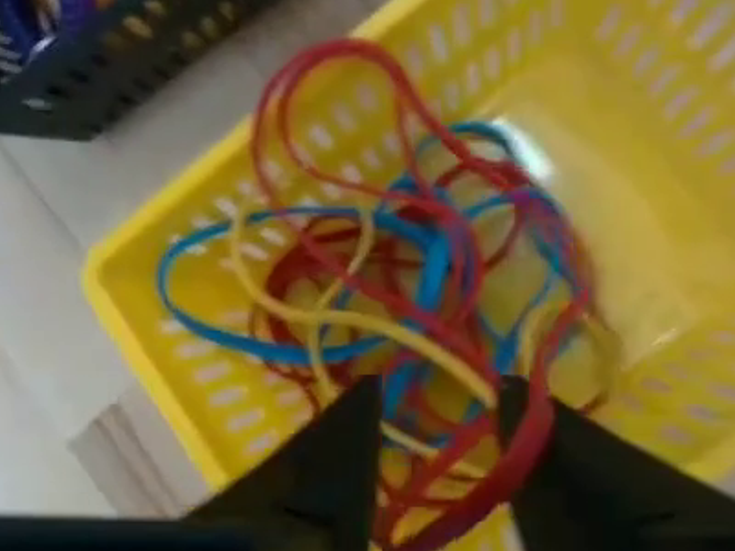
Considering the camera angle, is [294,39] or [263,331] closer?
[263,331]

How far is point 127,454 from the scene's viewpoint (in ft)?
0.624

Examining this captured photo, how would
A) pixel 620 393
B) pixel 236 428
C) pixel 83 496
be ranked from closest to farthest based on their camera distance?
pixel 236 428 → pixel 620 393 → pixel 83 496

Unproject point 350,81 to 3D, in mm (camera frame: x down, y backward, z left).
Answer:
(-42, -132, 4)

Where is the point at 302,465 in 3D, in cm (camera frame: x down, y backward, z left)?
(2.2, -6.9, 0.8)

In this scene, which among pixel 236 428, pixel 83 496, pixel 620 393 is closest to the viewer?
pixel 236 428

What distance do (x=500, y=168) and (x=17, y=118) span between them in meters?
0.128

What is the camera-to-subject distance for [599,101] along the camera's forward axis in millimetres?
171

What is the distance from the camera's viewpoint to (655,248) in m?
0.165

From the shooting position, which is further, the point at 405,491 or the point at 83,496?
the point at 83,496

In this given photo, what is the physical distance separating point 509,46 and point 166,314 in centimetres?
11.3

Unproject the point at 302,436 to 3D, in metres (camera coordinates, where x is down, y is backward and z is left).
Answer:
(0.021, -0.077, 0.008)

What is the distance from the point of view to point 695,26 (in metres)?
0.133

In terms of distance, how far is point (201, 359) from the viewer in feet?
0.471

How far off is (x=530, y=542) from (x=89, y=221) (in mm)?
173

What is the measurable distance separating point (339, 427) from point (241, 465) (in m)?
0.057

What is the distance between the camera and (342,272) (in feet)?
0.497

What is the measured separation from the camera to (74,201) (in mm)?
202

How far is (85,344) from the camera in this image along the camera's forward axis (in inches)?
7.73

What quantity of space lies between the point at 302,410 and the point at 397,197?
0.205 feet

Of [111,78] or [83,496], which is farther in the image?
[83,496]

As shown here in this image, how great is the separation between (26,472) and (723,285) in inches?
8.73

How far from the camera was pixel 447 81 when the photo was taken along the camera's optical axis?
0.510 ft
